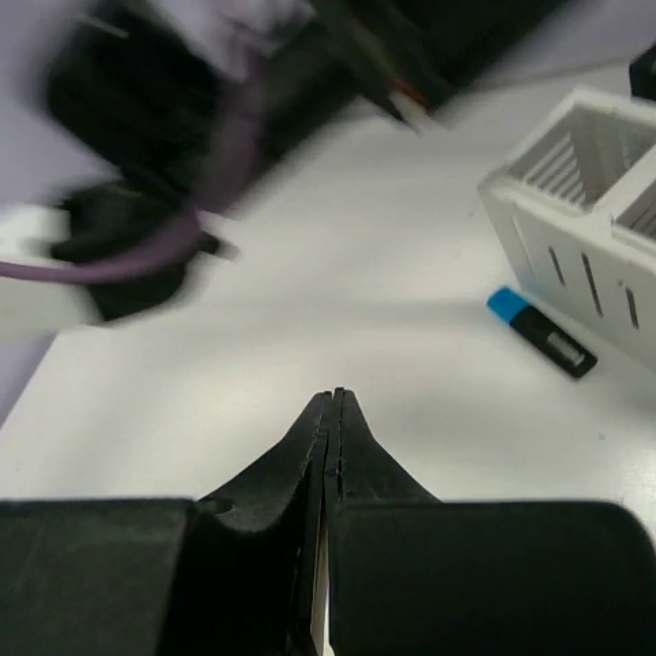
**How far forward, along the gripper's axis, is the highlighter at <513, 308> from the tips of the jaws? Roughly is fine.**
22 cm

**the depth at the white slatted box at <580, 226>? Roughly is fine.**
32 cm

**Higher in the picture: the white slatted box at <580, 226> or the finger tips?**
the white slatted box at <580, 226>

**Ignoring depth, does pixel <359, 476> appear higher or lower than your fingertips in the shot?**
lower

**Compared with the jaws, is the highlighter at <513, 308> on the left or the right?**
right

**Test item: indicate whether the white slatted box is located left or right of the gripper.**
right

